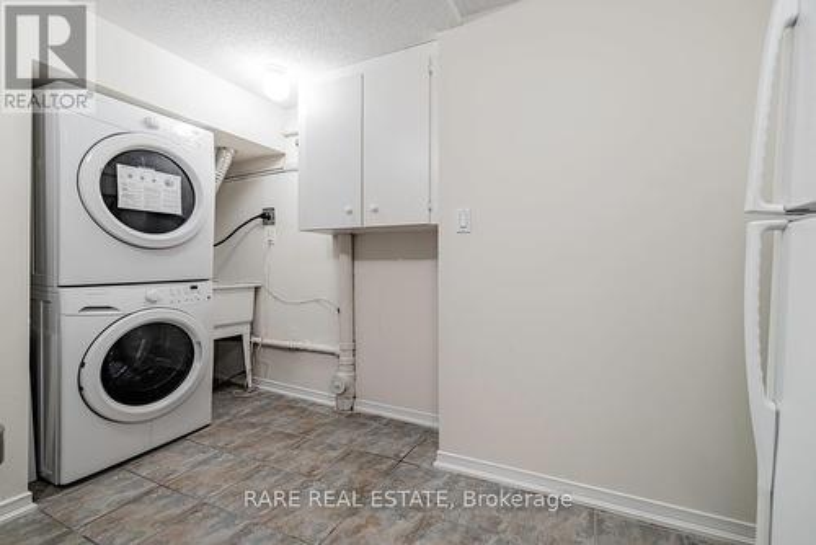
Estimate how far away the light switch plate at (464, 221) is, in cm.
167.0
